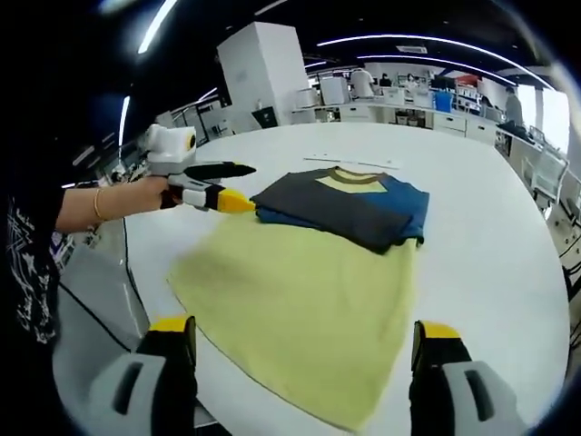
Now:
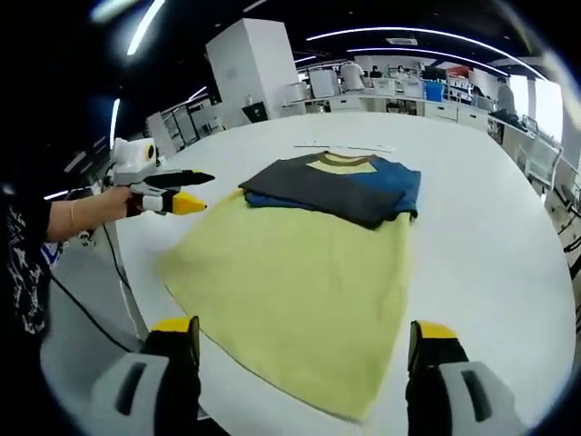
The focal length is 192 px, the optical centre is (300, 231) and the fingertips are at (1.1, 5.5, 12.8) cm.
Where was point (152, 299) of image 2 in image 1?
[160, 305]
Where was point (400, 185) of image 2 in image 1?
[409, 208]
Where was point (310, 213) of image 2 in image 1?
[320, 234]
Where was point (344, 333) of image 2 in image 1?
[348, 352]
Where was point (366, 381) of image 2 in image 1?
[366, 396]
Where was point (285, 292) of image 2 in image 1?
[294, 311]
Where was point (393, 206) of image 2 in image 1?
[401, 231]
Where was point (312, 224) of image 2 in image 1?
[322, 245]
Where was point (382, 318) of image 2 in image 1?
[384, 339]
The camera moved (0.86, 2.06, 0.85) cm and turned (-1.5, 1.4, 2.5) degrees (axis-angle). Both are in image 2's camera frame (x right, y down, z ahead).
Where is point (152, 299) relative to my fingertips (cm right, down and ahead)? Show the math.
In image 1: (160, 305)
Lens distortion: too large to triangulate
Depth by eye ≈ 22.0 cm
Right of the camera ≈ -23.4 cm
Down from the camera ≈ 10.6 cm
From the fingertips = (right, down, depth) - fingertips = (-23.4, 10.6, 22.0) - (1.1, 5.5, 12.8) = (-24.5, 5.1, 9.2) cm
Would the fingertips close on that exact spot? no
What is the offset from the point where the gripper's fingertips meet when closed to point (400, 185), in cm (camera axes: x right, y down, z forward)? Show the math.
In image 1: (409, 208)
Lens distortion: too large to triangulate
Depth by eye ≈ 27.9 cm
Right of the camera ≈ 16.5 cm
Down from the camera ≈ -7.6 cm
From the fingertips = (right, down, depth) - fingertips = (16.5, -7.6, 27.9) - (1.1, 5.5, 12.8) = (15.4, -13.1, 15.1) cm
Would the fingertips close on that exact spot? no
